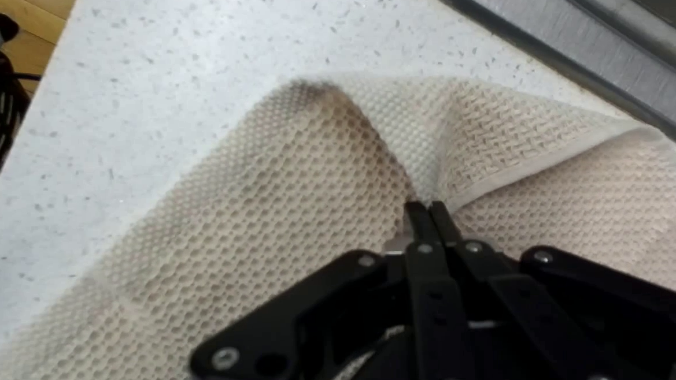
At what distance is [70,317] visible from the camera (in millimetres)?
174

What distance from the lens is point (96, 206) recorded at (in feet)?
0.58

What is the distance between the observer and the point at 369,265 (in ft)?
0.39

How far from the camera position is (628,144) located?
19.1 centimetres

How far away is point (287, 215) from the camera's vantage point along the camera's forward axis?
0.582 ft

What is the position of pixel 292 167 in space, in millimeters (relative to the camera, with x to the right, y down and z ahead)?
(-19, -10, 176)

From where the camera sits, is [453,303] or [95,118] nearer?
[453,303]

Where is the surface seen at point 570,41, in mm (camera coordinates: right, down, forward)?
(109, -69, 193)

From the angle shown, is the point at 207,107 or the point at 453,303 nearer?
the point at 453,303

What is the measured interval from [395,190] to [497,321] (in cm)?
8.7

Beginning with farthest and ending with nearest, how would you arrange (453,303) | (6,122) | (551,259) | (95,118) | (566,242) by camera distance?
(6,122), (566,242), (95,118), (551,259), (453,303)

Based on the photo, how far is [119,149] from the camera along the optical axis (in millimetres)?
176

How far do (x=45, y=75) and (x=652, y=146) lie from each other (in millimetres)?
264

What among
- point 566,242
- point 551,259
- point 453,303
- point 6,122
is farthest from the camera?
point 6,122

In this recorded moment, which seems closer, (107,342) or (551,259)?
(551,259)

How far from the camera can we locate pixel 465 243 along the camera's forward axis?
12.9cm

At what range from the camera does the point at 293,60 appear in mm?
180

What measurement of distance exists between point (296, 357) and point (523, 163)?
0.14 meters

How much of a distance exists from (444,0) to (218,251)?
0.15 meters

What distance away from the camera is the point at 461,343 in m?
0.08

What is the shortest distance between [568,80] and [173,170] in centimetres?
18.7

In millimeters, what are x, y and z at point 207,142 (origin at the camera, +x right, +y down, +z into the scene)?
(-55, -20, 181)

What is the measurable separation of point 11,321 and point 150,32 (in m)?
0.13
